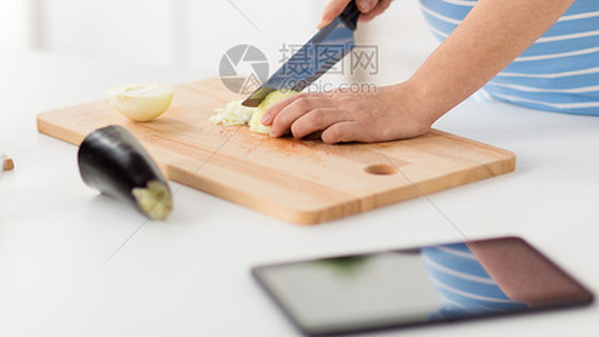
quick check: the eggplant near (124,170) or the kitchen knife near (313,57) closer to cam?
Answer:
the eggplant
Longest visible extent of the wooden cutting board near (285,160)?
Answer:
0.44 m
